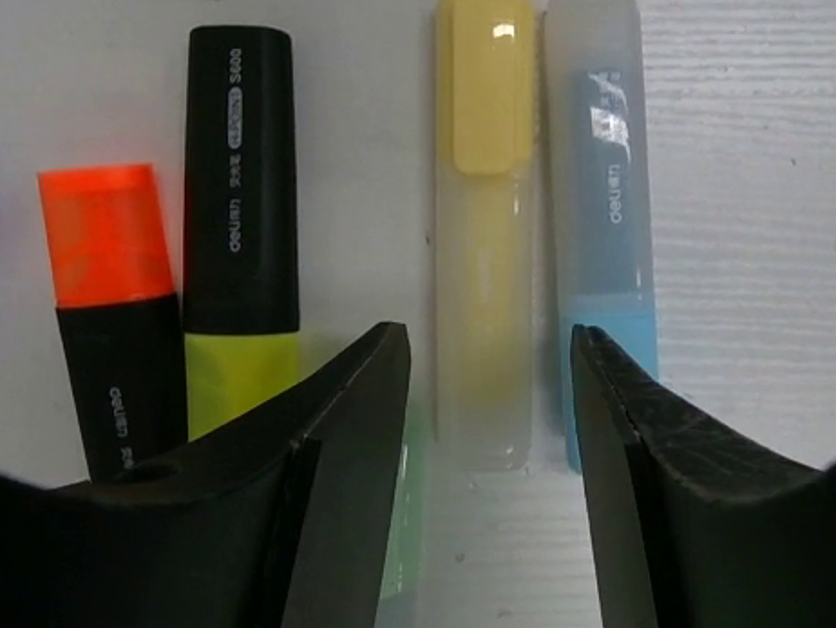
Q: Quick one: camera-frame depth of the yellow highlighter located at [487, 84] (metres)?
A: 0.164 m
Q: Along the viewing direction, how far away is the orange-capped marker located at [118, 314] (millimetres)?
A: 164 mm
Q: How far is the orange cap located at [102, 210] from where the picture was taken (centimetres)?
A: 16.3 cm
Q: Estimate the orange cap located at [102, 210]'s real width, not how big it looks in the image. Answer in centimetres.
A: 2.6 cm
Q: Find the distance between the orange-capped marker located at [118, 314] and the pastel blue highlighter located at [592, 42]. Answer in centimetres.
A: 12.9 cm
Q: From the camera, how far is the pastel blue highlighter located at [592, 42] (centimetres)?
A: 17.0 cm
